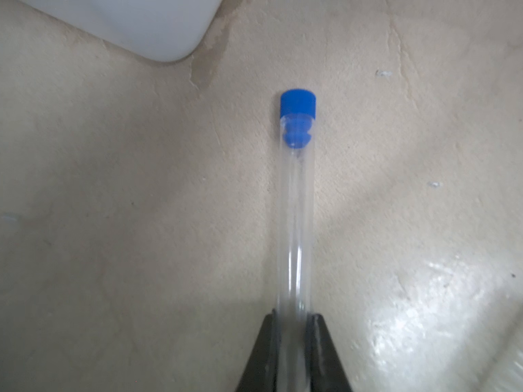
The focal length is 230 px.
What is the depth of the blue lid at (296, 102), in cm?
9.9
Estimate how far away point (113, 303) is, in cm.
10.3
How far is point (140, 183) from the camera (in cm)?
10.8
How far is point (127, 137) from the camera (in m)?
0.111
